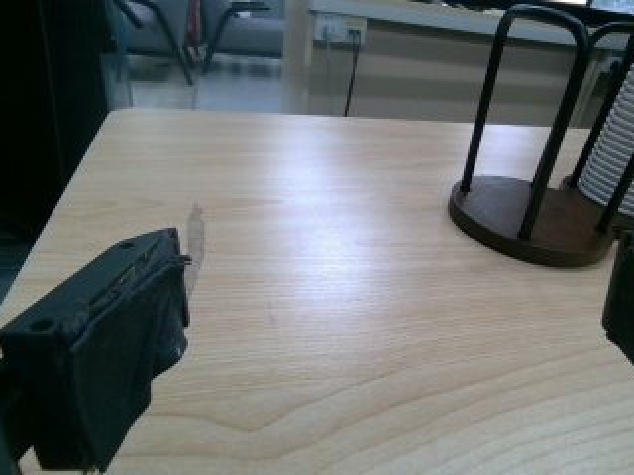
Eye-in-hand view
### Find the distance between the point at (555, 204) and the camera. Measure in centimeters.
29 cm

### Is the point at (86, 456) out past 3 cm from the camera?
yes

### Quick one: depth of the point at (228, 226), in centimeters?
25 cm

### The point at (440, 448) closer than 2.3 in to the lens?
no

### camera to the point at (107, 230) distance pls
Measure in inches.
9 in

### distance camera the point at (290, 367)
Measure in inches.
7 in

